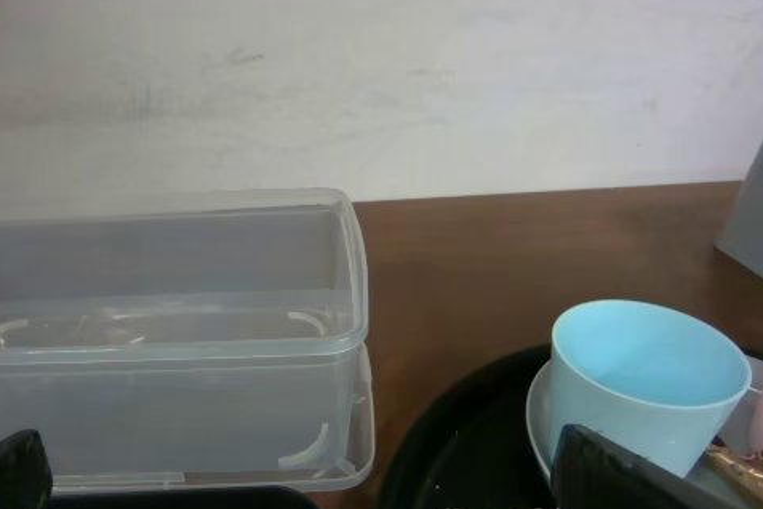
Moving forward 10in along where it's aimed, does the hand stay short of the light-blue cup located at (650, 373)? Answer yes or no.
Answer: no
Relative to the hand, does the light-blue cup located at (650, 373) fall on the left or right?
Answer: right
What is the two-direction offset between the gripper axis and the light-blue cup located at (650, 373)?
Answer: right by 7.0in; down by 3.6in
